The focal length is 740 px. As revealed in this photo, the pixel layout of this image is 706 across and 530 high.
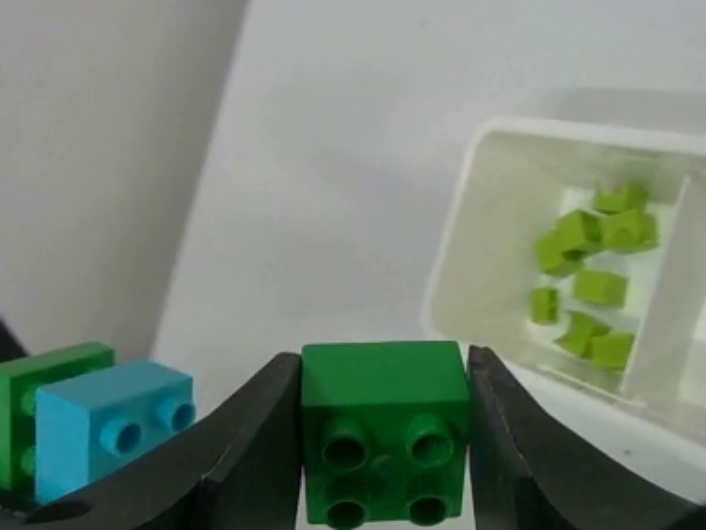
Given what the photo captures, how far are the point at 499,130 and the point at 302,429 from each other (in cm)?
19.4

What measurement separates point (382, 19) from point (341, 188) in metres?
0.113

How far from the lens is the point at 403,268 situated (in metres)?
0.421

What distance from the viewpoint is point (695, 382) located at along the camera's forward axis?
26.9 centimetres

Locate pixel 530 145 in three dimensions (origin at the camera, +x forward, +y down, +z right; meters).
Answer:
(0.297, -0.049, 0.072)

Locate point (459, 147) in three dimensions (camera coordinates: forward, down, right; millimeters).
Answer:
(402, -64, 59)

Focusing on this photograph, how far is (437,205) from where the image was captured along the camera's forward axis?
0.409 m

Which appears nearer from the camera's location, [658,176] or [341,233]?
[658,176]

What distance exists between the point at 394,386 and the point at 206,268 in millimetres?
494

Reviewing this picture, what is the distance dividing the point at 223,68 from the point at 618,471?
0.676 metres

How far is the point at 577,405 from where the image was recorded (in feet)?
0.797

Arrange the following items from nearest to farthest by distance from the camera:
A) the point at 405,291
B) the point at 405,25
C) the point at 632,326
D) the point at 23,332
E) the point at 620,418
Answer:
the point at 620,418 → the point at 632,326 → the point at 405,291 → the point at 405,25 → the point at 23,332

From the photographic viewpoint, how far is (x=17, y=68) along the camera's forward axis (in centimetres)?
61.5

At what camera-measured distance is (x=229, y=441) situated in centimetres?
9.9

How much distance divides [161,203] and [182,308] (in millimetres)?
126

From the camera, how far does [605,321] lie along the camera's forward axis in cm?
30.4

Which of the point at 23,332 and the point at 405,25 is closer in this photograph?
the point at 405,25

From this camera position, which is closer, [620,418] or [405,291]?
[620,418]

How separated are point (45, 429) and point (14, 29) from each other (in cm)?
52.4

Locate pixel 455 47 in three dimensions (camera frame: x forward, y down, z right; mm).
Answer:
(420, -124, 59)

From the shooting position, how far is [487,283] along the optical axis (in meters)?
0.320

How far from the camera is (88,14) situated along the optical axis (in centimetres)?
63.5

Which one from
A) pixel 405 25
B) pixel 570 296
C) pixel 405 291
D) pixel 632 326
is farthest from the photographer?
pixel 405 25
